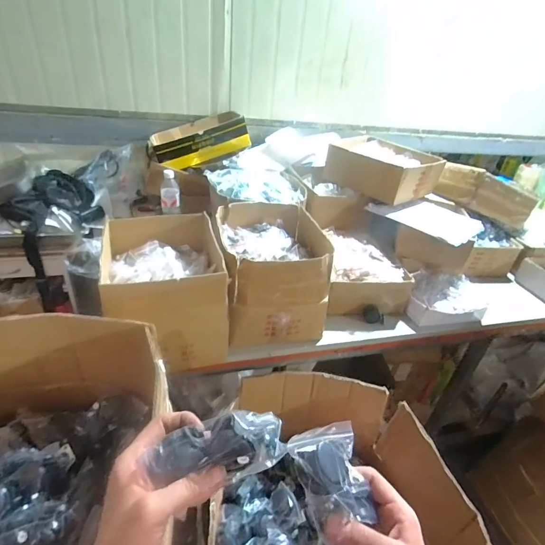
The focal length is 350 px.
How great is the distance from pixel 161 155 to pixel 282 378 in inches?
34.79

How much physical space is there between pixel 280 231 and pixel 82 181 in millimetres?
881

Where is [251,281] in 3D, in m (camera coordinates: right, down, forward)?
(-0.046, 0.019, 0.758)

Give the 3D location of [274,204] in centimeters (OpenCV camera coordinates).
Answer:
(0.6, -20.0, 104.1)

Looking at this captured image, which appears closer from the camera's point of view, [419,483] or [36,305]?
[419,483]

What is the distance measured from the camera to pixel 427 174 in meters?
1.14

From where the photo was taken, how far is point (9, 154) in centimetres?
134.4

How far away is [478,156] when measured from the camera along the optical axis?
2476 mm

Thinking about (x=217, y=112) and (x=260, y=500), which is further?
(x=217, y=112)

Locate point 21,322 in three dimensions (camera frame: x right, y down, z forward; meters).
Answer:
(-0.391, 0.078, 0.547)

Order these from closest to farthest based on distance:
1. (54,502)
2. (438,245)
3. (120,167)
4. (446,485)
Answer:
(54,502)
(446,485)
(438,245)
(120,167)

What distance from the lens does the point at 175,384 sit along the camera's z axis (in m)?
1.17

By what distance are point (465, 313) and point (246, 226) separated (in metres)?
0.67

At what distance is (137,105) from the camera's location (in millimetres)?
1367

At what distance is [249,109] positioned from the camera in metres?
1.49

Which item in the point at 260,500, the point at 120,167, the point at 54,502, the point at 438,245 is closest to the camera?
the point at 54,502

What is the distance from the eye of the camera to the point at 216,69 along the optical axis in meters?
1.37

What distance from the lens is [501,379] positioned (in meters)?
1.49

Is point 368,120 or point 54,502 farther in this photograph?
point 368,120

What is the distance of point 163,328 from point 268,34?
125.3 cm

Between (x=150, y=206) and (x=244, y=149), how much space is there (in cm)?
43.5

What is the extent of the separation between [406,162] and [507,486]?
115.3 cm

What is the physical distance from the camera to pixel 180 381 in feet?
3.85
